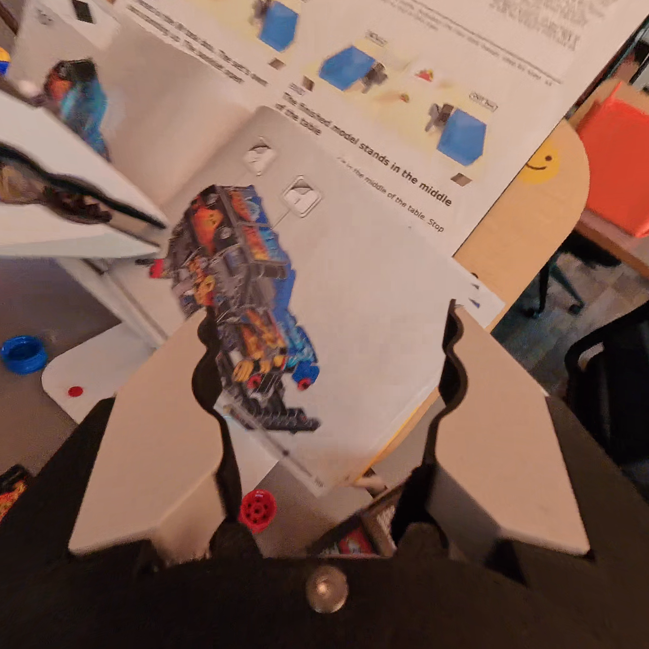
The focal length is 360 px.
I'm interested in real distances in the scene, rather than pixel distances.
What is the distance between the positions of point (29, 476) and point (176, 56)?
0.26 m

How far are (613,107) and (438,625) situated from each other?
1.58 m

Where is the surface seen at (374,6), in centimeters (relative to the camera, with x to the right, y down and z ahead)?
(2.9, -18.3, 21.7)

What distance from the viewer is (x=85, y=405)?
12.88 inches

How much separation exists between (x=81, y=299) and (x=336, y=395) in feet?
1.15

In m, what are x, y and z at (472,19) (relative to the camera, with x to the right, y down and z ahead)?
(0.083, -0.169, 0.208)

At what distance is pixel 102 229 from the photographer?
168 mm

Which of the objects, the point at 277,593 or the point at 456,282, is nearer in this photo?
the point at 277,593

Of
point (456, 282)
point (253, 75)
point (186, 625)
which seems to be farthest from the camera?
point (253, 75)

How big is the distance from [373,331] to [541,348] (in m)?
1.95

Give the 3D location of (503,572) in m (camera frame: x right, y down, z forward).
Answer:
(0.031, 0.043, 0.059)

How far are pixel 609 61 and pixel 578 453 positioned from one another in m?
0.23

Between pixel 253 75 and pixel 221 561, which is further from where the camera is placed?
pixel 253 75

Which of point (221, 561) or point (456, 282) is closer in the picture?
point (221, 561)

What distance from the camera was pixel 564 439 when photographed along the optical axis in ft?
0.24

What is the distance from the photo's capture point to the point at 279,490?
0.33m

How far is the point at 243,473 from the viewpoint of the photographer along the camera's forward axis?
32.7cm

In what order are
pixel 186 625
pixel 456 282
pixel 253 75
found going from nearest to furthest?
1. pixel 186 625
2. pixel 456 282
3. pixel 253 75

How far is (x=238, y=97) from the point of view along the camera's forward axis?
0.21m

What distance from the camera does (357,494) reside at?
0.35 m

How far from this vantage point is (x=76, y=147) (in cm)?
16.4

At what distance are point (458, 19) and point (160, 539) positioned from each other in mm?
274

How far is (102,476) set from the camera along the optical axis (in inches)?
2.67
